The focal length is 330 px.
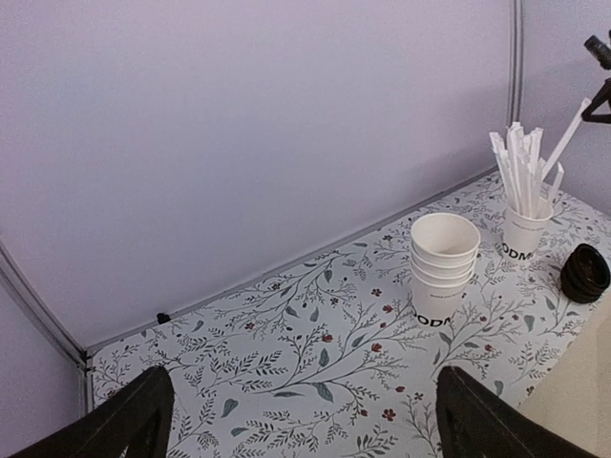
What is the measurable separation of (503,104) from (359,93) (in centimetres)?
50.8

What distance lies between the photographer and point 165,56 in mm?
374

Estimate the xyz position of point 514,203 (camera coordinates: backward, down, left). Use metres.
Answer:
(-0.443, -0.033, -0.336)

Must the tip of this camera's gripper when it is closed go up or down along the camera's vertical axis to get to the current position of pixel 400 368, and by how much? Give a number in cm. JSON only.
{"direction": "down", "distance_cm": 14.2}

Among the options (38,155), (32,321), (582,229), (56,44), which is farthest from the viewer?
(582,229)

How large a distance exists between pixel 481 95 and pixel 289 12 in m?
0.533

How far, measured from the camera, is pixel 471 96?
0.666 metres

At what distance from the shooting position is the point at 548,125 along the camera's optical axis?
0.676 m

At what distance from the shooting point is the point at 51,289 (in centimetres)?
43.0

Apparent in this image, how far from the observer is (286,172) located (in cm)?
54.4

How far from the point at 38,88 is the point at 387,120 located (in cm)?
58.5

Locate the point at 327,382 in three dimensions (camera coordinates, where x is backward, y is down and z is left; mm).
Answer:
(-401, 211, -34)

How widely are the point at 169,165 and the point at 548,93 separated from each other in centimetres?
89.7

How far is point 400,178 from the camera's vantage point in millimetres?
675

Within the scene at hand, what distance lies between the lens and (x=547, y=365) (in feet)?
1.106

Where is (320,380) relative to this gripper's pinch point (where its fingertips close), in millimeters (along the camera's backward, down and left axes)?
(-311, 158, -23)

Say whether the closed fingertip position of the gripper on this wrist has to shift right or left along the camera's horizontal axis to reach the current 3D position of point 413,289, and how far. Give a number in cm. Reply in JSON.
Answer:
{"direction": "right", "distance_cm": 14.8}

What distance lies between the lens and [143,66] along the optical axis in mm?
366

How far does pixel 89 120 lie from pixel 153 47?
132 mm

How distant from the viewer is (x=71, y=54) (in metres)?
0.310

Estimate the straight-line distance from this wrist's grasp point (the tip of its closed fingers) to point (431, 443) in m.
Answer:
0.329

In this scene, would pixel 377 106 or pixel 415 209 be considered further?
pixel 415 209

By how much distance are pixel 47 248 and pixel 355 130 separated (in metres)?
0.563

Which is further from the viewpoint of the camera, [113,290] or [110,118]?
[113,290]

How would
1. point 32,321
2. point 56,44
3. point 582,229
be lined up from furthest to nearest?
point 582,229 > point 32,321 > point 56,44

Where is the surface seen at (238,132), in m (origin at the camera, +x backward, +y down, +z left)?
(-0.474, -0.140, 0.098)

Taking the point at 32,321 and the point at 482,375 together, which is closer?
the point at 482,375
